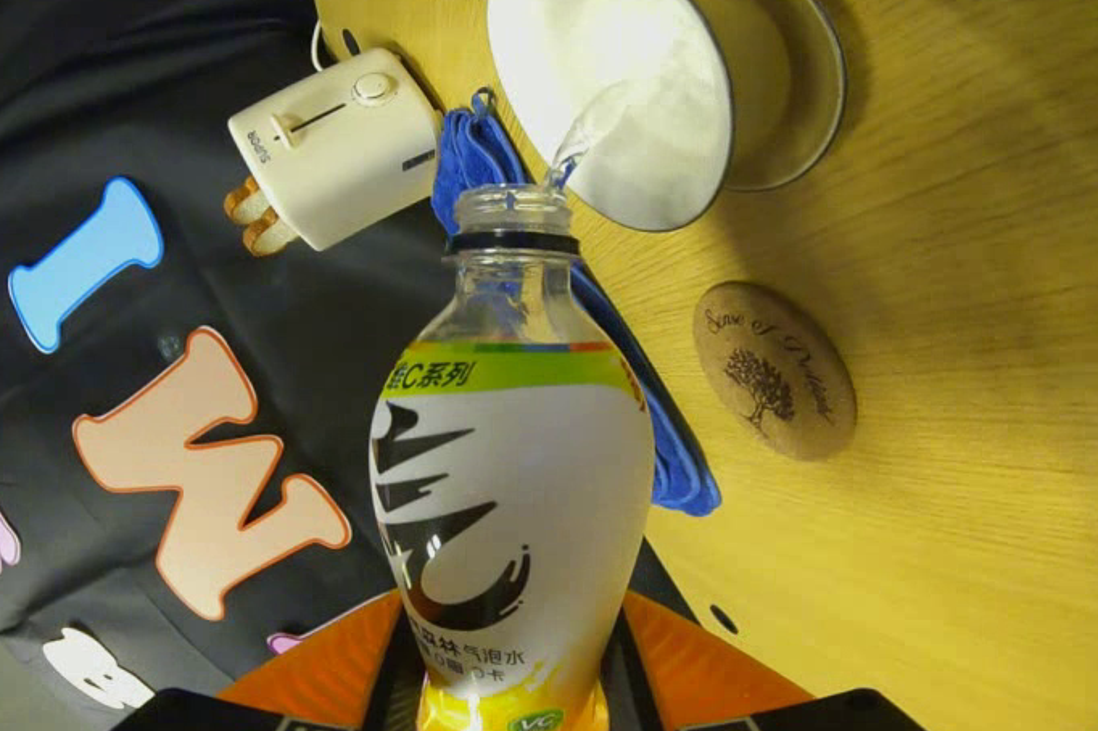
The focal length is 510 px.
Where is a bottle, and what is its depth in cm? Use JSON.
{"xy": [512, 504], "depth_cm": 8.0}
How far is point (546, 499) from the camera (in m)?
0.082
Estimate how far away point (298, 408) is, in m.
0.610
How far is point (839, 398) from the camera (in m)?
0.161
